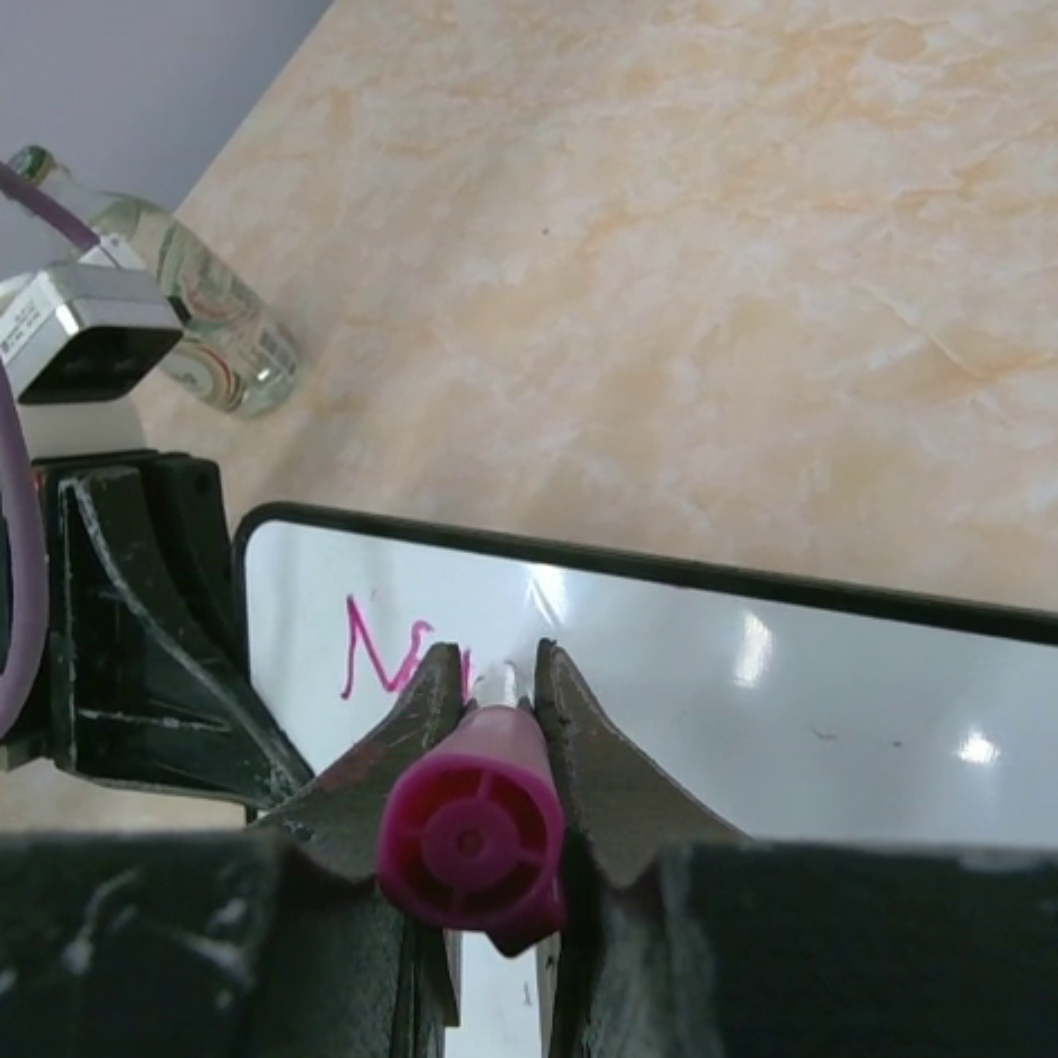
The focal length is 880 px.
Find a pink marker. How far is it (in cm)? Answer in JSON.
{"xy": [468, 839], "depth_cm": 7.3}
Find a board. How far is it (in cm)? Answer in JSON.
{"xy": [844, 716], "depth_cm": 17.9}
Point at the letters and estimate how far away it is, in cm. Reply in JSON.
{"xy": [370, 649], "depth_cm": 24.7}
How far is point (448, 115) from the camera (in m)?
0.556
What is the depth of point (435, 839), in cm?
7.2
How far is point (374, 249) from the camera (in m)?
0.530
